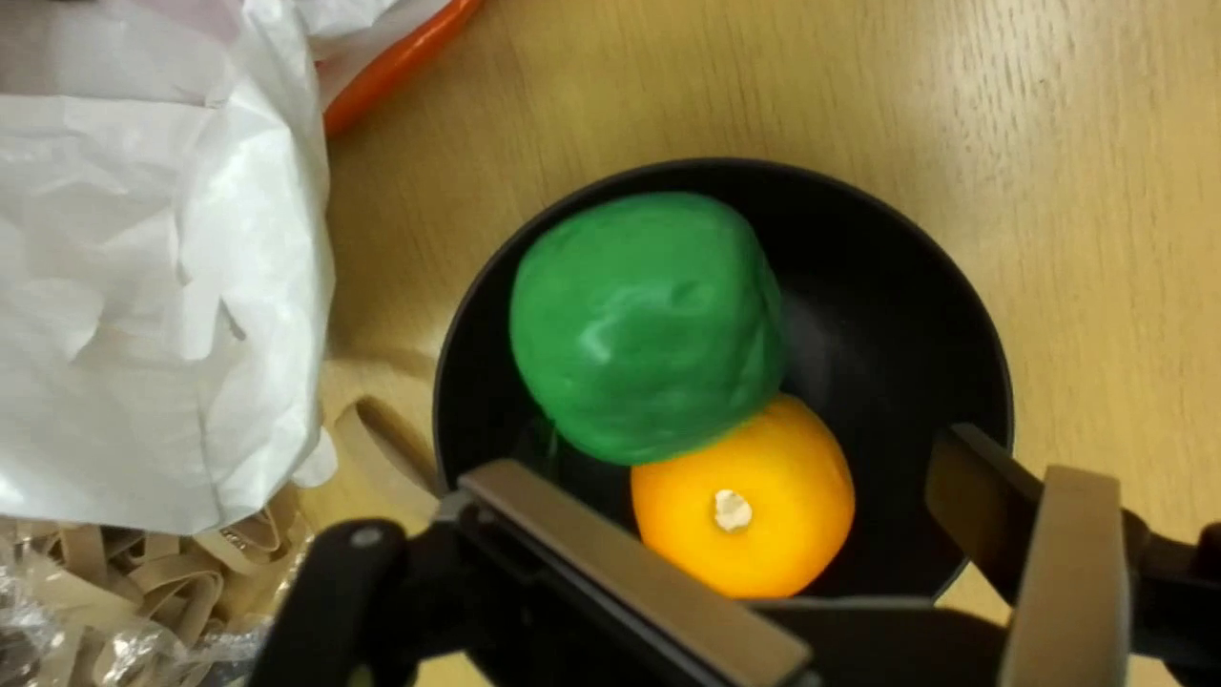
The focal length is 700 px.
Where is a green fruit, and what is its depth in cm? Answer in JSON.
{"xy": [646, 340], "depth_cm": 17.4}
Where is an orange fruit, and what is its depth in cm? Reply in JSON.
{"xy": [744, 504], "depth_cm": 21.9}
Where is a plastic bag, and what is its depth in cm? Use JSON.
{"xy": [167, 254], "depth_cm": 21.9}
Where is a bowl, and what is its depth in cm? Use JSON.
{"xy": [897, 373], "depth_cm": 24.2}
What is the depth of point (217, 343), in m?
0.197
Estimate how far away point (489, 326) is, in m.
0.221
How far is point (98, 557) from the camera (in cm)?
26.1
